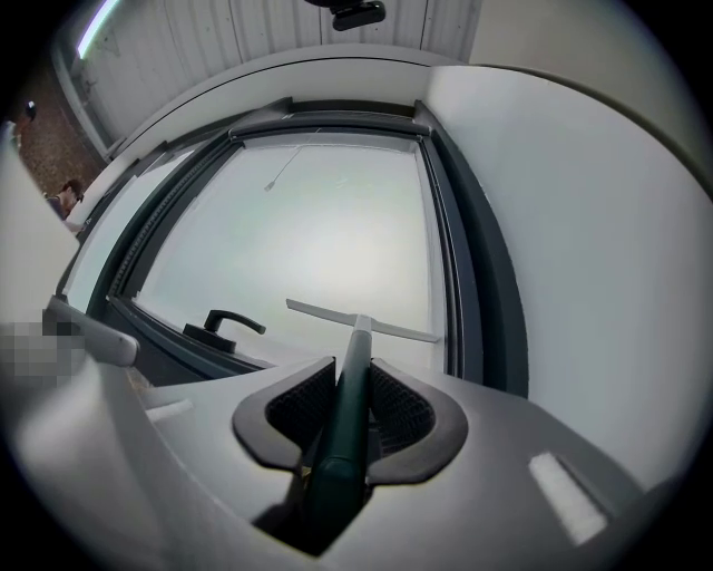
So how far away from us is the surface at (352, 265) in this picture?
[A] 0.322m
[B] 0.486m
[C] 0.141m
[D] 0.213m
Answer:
[A] 0.322m
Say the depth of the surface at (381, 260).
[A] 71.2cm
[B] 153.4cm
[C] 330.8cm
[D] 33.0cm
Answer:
[D] 33.0cm
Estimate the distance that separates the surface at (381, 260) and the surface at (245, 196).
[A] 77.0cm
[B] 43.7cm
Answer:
[B] 43.7cm
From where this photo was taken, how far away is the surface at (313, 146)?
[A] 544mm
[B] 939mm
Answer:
[A] 544mm
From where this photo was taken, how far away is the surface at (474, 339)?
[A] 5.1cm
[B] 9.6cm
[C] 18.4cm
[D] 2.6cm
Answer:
[C] 18.4cm
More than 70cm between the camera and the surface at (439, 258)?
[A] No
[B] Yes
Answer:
[A] No
